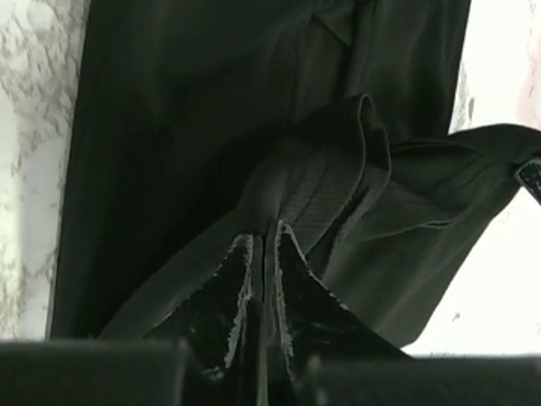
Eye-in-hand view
- depth order point <5, 78> vs point <489, 248> - farther: Point <489, 248>.
- depth reading for point <148, 41>: 7.3 inches.
- depth of point <83, 12>: 7.0 inches.
- depth reading for point <166, 172>: 8.3 inches.
- sensor-to-point <93, 6> distance: 7.0 inches.
